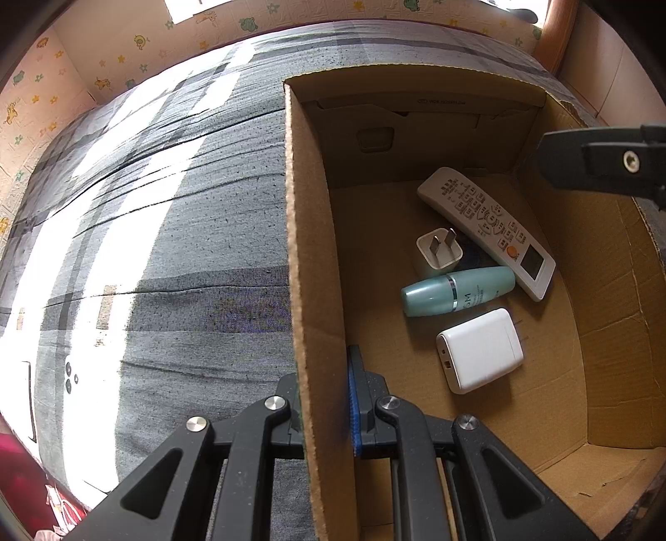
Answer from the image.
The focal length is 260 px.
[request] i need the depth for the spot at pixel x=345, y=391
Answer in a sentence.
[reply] Looking through the camera, the spot at pixel x=345, y=391 is about 9 centimeters away.
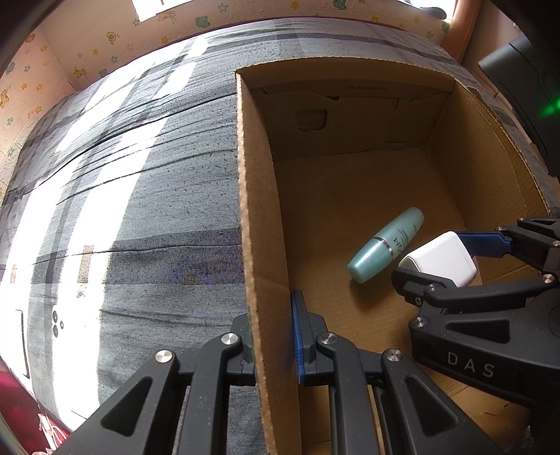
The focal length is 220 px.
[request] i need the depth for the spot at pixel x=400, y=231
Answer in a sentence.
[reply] Looking through the camera, the spot at pixel x=400, y=231 is about 15 centimeters away.
